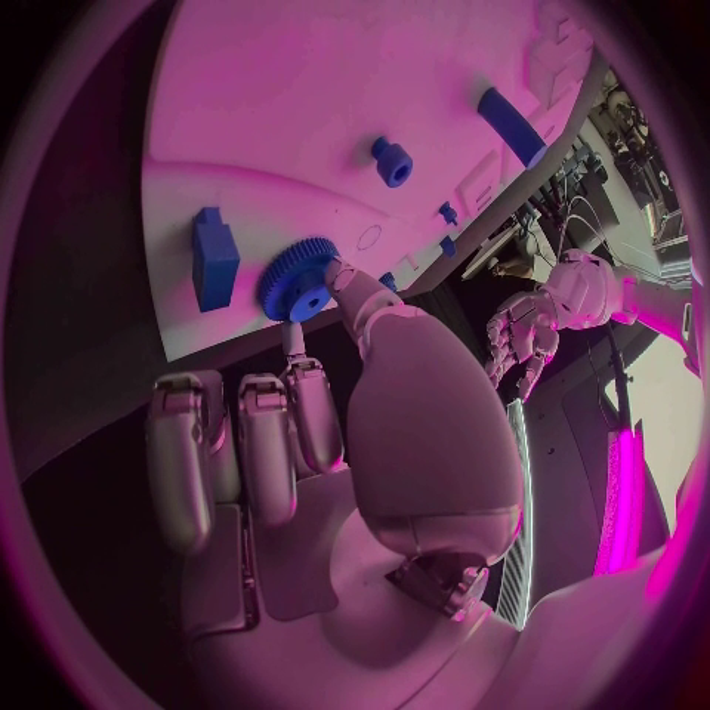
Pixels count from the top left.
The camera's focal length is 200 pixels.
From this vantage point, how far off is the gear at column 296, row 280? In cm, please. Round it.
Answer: The gear at column 296, row 280 appears at a camera distance of 11 cm.
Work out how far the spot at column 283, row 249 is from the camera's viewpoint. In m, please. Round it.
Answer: The distance between the lens and the spot at column 283, row 249 is 0.10 m.
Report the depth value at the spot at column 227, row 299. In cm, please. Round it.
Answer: The spot at column 227, row 299 appears at a camera distance of 7 cm.
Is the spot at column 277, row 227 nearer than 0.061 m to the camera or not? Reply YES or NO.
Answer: NO
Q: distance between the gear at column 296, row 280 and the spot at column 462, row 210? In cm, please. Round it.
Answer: The vector from the gear at column 296, row 280 to the spot at column 462, row 210 has a length of 22 cm.
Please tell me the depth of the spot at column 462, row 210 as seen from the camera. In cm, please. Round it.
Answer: The z-distance from the camera to the spot at column 462, row 210 is 20 cm.
